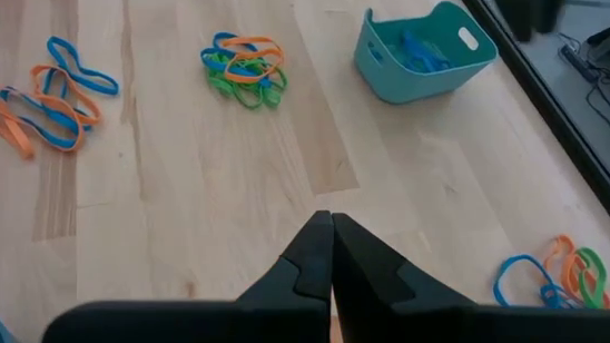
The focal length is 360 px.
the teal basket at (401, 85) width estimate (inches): 6.5
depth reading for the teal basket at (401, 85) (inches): 14.7
